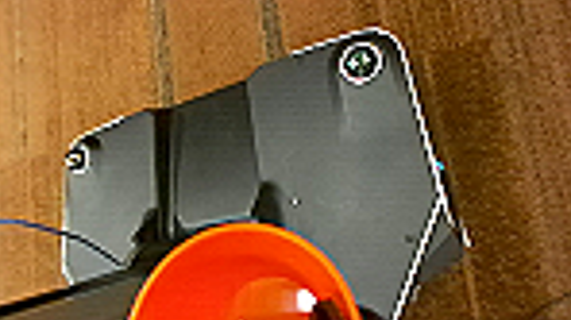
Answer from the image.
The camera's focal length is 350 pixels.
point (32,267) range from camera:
1.082 m
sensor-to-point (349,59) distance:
0.465 m
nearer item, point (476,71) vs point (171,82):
point (476,71)
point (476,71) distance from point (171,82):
0.715 m
